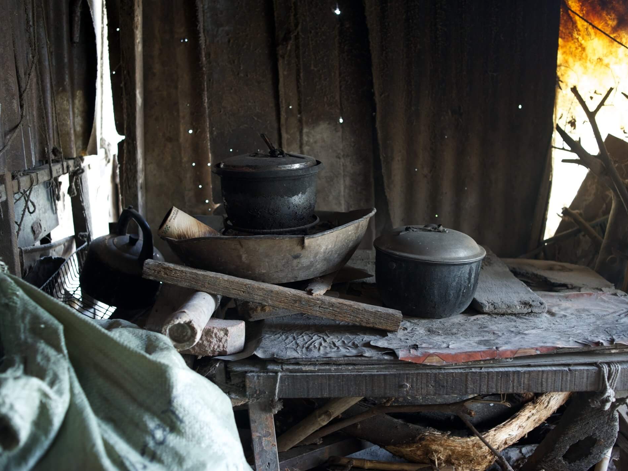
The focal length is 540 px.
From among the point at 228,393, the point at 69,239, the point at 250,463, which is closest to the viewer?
the point at 228,393

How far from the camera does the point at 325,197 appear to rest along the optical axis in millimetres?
4129

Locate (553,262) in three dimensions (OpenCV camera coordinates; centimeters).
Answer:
(167, 19, 374)

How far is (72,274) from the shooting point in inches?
121

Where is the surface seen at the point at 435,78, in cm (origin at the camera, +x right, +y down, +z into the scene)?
(89, -115, 394)

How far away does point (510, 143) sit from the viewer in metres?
4.10

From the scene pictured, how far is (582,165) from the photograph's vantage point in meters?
3.86

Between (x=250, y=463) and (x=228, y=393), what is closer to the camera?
(x=228, y=393)

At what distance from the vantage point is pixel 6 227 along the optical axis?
2.21 m

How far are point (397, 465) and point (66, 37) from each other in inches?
116

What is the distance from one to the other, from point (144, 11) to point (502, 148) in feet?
9.12

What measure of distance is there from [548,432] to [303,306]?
178 centimetres

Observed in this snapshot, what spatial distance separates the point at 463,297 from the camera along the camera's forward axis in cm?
250

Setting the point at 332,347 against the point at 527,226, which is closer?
the point at 332,347

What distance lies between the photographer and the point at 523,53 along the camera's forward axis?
154 inches

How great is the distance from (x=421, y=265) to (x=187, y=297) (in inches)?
40.6

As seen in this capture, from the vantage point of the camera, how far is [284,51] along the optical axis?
383 centimetres

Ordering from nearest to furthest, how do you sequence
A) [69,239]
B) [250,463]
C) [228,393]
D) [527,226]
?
[228,393] < [250,463] < [69,239] < [527,226]

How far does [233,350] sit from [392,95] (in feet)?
8.03

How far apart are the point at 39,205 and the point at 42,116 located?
0.68 metres

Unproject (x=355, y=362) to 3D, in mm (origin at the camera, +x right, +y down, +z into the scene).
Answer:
(173, 526, 2234)

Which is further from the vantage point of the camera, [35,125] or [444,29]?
[444,29]

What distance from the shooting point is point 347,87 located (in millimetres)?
3970
